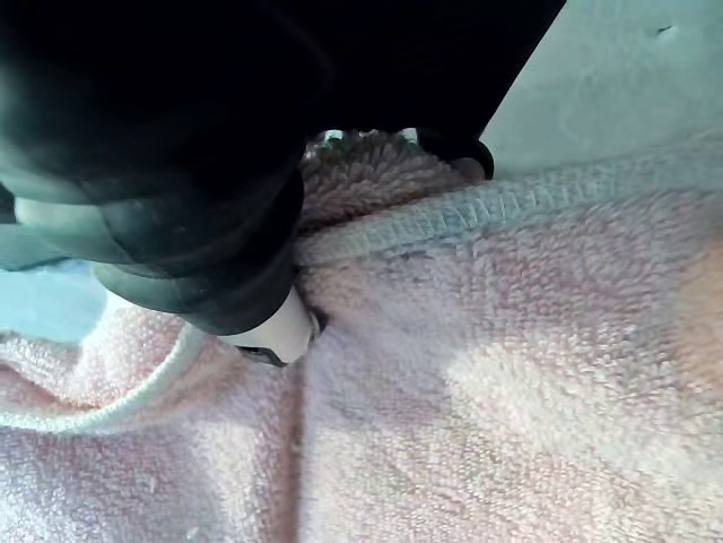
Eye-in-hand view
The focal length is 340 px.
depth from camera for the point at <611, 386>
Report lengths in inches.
About 3.1in.
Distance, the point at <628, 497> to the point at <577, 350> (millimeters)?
About 45mm.
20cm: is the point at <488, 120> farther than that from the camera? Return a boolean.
False
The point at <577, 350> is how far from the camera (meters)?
About 0.079m.
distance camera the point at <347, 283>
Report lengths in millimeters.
About 89mm.
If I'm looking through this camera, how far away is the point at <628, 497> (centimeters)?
About 8.8cm.
